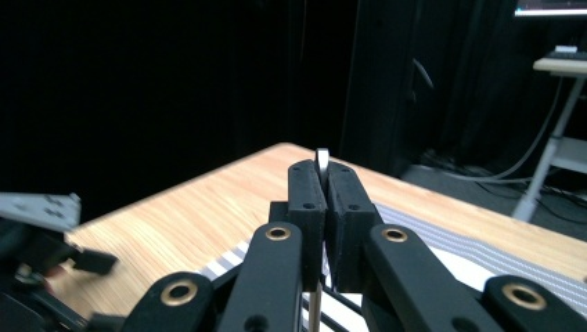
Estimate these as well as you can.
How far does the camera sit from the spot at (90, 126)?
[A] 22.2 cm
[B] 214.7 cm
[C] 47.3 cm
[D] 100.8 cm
[D] 100.8 cm

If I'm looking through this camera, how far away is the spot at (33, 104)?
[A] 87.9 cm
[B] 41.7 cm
[A] 87.9 cm

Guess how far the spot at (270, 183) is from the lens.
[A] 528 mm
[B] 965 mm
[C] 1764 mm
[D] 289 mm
[A] 528 mm

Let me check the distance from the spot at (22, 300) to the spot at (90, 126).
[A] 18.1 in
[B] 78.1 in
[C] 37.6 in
[C] 37.6 in

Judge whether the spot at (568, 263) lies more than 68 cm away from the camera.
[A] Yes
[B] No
[B] No

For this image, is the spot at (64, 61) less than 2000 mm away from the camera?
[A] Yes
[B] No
[A] Yes

